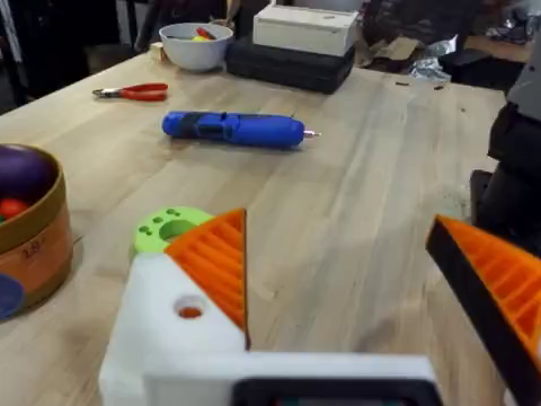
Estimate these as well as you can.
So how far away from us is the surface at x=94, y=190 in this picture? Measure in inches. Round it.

approx. 19 inches

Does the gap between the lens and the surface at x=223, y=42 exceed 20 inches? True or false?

true

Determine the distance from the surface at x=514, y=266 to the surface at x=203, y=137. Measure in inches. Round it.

approx. 19 inches

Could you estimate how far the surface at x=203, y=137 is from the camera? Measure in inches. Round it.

approx. 23 inches

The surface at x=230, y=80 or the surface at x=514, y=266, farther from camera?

the surface at x=230, y=80

